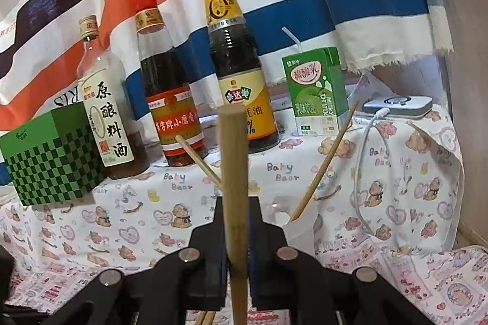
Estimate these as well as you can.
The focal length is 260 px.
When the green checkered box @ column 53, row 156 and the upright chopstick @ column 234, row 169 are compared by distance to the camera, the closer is the upright chopstick.
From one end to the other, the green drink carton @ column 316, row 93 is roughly 10.6 cm.
